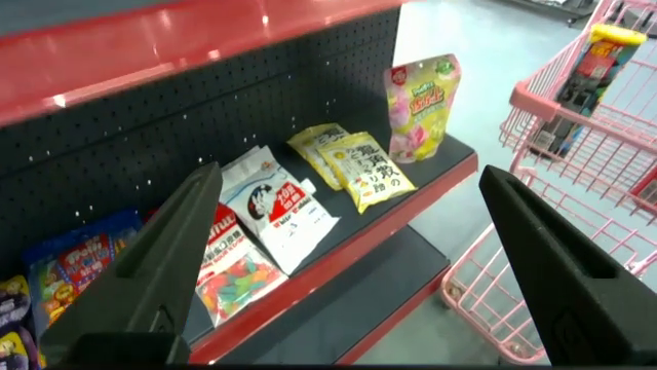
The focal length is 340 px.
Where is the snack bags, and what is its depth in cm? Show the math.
Pixel: (272, 205)
Opposite edges: (232, 163), (314, 248)
Apparent size = sqrt((314 - 232)**2 + (248 - 163)**2) = 118 px
Real size ~ 21.9 cm
Depth = focal length * real size / apparent size = 340 * 21.9 / 118 = 63.1 cm
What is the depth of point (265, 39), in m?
0.25
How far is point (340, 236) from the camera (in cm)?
58.7
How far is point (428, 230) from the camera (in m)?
1.16
